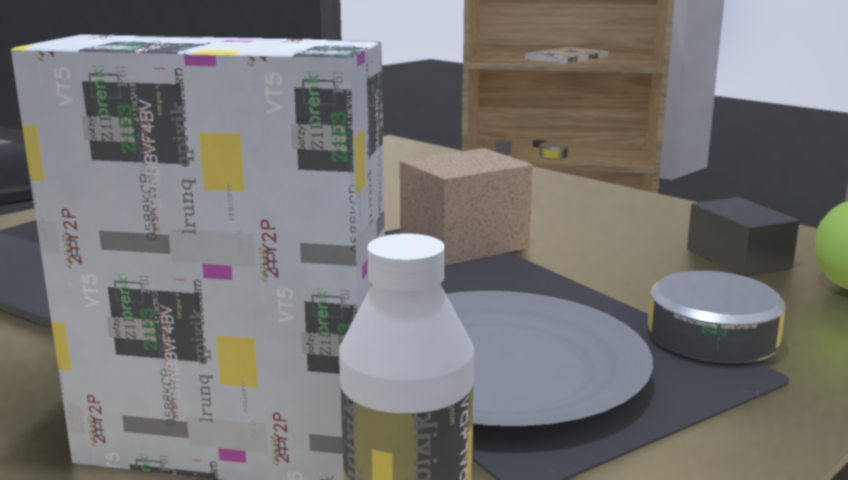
> what is distance of the can at 716,317 to the camera
Tell me briefly.
Depth: 0.553 m.
> From where the camera stands, is the box at 204,243 or the point at 417,249 closer? Tell me briefly.
The point at 417,249.
> Say which is more distant from the camera: the bottle at 406,371 or the point at 414,207. Tell me briefly.
the point at 414,207
> The point at 345,310 and the point at 576,310: which one is nearer to the camera? Tell me briefly.
The point at 345,310, by the look of it.
> Give me the depth of the point at 254,422. Tell me briefly.
0.433 m, roughly.
> Give the 3D distance separating the point at 345,310 and the box at 204,243. Tell me briefly.
approx 0.071 m
